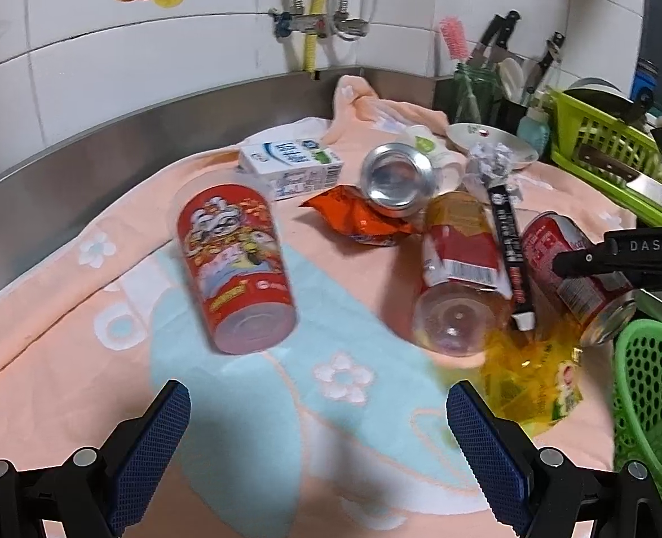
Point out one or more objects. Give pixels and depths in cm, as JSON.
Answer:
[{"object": "can", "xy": [569, 275], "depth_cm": 21.5}, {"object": "red printed paper cup", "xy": [234, 269], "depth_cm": 20.1}]

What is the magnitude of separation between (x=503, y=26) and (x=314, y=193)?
2.339 feet

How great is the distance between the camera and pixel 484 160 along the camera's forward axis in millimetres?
377

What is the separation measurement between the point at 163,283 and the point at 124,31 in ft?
0.927

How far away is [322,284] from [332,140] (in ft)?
1.109

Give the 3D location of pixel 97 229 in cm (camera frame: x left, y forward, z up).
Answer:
(22.6, 28.3, 4.2)

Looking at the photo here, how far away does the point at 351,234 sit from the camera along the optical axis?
11.90 inches

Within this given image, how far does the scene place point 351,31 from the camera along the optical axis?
20.39 inches

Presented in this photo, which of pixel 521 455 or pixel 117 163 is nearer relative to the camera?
pixel 521 455

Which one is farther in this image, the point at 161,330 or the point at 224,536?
the point at 161,330

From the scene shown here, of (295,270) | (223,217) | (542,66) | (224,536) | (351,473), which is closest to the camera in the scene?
(224,536)

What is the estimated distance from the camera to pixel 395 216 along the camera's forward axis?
28.9cm

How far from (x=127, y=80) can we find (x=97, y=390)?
31.9cm

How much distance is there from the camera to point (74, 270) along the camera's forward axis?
0.248 m

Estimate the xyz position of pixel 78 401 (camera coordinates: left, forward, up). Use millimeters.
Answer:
(170, 176, -87)

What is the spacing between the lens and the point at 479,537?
0.135 m

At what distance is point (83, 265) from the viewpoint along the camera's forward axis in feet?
0.834

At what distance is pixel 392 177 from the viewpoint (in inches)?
11.02
